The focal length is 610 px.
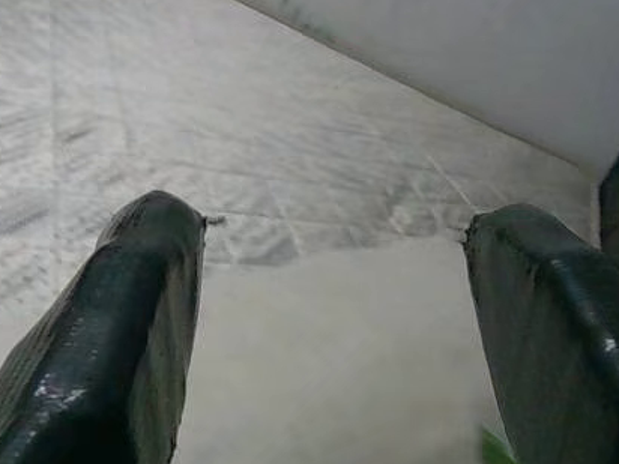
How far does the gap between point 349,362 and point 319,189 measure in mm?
510

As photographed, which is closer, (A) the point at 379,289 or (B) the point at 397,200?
(A) the point at 379,289

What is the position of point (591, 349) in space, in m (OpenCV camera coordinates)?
(0.029, 0.012, 0.066)

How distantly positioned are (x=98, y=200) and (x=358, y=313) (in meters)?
0.383

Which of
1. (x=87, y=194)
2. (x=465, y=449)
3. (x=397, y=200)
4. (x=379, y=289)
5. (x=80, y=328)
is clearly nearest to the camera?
(x=80, y=328)

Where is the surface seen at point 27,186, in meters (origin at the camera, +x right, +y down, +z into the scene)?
(-0.316, -0.051, 0.673)

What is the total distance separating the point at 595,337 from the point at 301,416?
30.4 centimetres

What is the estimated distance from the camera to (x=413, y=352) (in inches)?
16.64

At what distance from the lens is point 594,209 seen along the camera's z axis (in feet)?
3.768

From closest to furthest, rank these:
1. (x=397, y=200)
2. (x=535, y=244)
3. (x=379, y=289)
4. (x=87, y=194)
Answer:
1. (x=535, y=244)
2. (x=379, y=289)
3. (x=87, y=194)
4. (x=397, y=200)

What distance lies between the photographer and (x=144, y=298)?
0.220ft

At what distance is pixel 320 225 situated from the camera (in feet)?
2.674

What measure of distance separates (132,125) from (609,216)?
80.9cm

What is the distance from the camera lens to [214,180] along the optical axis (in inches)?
31.97

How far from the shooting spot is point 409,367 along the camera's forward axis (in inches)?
16.05

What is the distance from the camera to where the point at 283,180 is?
0.873 metres

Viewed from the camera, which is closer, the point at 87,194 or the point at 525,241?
the point at 525,241

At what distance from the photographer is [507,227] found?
0.093m

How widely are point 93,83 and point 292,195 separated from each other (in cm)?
35.7

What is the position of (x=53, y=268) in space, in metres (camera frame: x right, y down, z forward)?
(-0.251, 0.035, 0.592)

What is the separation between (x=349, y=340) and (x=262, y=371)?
0.071 metres

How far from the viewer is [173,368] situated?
0.077 meters

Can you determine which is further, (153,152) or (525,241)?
(153,152)
